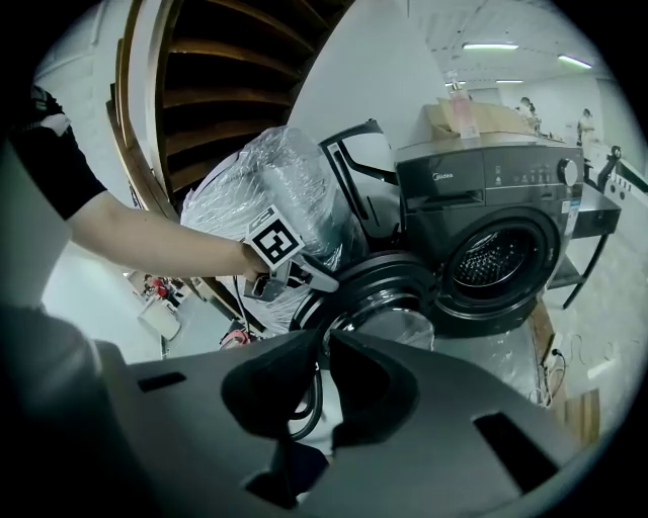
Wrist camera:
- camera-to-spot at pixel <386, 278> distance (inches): 11.7
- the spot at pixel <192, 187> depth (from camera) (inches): 36.0
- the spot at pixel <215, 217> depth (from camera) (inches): 15.7
